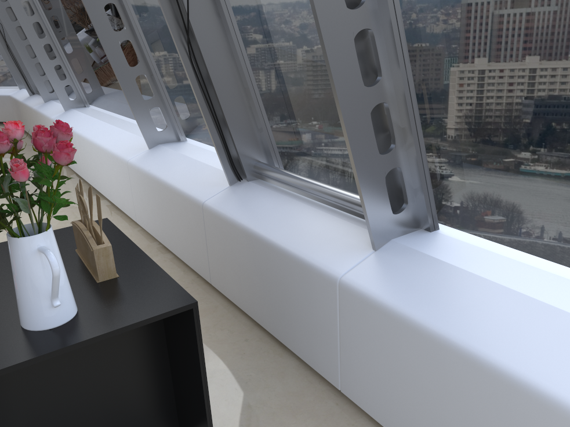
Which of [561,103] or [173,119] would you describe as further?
[173,119]

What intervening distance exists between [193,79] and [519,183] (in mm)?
1927

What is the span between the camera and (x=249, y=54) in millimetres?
2920

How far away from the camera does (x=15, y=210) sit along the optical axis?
1.41m

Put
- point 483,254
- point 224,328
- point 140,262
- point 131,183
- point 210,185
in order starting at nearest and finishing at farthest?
point 140,262 < point 483,254 < point 224,328 < point 210,185 < point 131,183

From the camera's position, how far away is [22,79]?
31.5 feet

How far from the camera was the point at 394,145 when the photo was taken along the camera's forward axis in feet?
7.10

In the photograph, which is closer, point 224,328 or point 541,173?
point 541,173

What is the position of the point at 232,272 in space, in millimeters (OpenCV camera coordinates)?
(-319, 354, 3107)

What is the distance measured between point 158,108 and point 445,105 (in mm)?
3427

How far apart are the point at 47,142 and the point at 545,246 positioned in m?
1.70

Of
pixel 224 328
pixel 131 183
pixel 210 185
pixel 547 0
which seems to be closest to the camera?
pixel 547 0

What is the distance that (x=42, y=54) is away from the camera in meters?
6.96

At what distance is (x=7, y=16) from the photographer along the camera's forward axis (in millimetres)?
7918

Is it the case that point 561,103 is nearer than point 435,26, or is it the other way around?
point 561,103

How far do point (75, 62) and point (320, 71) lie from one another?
5238 mm

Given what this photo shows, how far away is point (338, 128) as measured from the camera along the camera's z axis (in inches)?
102

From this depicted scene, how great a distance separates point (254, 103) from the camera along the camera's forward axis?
3121 mm

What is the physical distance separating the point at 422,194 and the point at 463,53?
0.69m

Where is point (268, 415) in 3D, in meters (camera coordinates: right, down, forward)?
(-0.07, 0.91, 2.33)

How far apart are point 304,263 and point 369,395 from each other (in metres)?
0.63

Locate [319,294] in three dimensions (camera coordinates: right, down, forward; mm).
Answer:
(155, 369, 2339)

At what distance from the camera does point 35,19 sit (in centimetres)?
682
